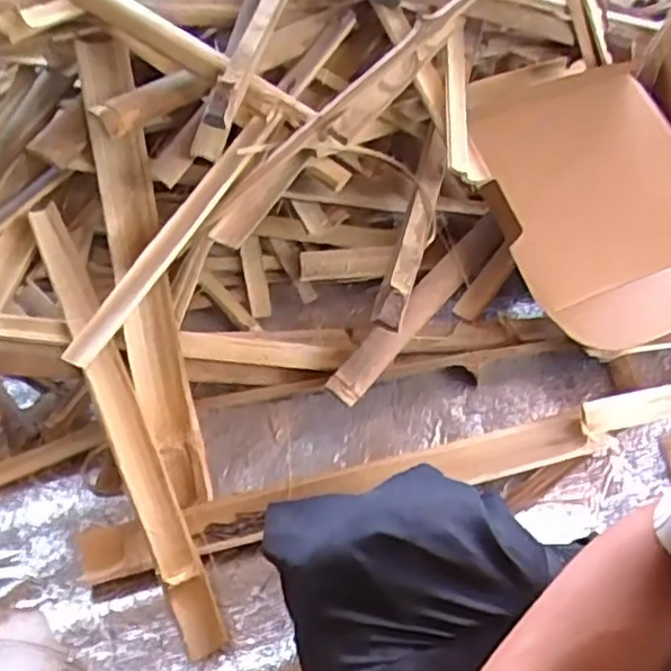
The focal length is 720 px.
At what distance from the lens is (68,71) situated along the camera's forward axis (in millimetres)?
853

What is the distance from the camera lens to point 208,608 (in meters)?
0.622

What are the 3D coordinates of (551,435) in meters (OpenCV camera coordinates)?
(0.214, 0.099, 0.701)

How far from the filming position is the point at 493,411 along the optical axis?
742 mm

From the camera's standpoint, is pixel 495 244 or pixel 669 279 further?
pixel 495 244

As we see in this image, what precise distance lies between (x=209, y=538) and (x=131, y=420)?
14.1cm

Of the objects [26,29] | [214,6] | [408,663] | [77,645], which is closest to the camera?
[408,663]

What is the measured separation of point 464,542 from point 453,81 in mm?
605

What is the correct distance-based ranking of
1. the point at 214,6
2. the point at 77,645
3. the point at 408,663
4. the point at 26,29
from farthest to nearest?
the point at 214,6
the point at 26,29
the point at 77,645
the point at 408,663

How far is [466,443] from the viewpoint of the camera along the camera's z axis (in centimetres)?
70.0

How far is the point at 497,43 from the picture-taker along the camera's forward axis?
0.950 metres

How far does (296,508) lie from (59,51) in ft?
1.952

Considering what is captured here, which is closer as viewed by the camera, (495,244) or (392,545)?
(392,545)

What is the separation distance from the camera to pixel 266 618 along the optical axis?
0.626 metres

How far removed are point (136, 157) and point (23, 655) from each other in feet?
1.621

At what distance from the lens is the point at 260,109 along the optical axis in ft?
2.332

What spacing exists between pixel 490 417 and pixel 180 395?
12.57 inches

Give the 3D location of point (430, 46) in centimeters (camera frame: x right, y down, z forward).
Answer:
(10.2, -30.8, 77.9)

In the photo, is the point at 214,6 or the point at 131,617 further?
the point at 214,6

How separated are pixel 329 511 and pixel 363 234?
0.466m

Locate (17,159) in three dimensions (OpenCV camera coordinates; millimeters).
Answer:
(-381, -210, 884)

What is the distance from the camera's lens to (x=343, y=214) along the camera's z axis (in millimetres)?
897

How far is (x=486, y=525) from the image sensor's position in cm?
49.3
